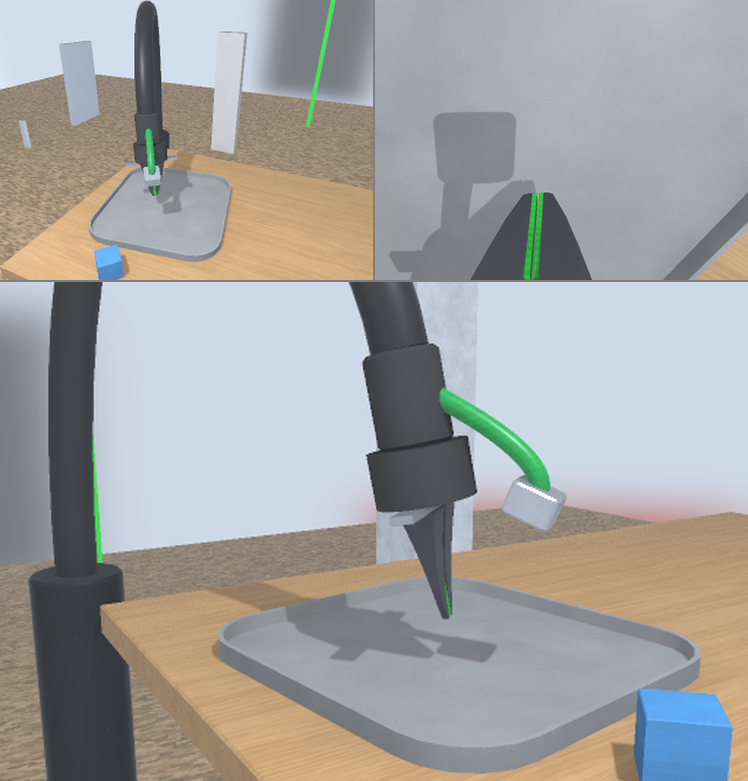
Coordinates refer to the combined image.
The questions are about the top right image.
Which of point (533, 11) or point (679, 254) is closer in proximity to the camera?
point (533, 11)

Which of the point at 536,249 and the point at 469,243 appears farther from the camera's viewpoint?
the point at 469,243

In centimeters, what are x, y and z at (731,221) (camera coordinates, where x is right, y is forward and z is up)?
(10.1, 13.6, -4.8)

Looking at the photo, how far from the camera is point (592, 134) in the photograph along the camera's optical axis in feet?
0.401

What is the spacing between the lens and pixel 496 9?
10.1cm

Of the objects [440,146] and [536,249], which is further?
[440,146]

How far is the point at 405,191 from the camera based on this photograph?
13.9 cm

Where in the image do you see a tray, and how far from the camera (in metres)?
(561, 128), 0.121 metres

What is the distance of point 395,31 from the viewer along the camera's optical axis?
10.5 centimetres

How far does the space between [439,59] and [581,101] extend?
2.80 inches

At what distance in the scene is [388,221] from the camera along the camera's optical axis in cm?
14.8

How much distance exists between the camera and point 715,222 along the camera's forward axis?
143 millimetres

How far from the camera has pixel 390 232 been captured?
152mm

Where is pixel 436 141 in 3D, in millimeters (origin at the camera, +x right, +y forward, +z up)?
(-68, 126, -1)

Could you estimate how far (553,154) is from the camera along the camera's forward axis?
12.7cm

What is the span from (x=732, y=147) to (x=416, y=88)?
168 mm

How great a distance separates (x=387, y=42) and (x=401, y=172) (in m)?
0.071

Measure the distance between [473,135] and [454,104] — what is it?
0.019 m
